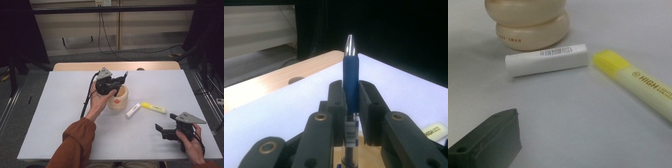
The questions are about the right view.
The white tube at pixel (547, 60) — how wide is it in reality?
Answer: approx. 2.4 cm
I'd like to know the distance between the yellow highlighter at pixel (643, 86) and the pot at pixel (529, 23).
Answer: approx. 15.2 cm
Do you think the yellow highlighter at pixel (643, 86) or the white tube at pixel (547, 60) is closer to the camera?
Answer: the yellow highlighter
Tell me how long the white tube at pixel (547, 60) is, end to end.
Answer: approx. 8.7 cm
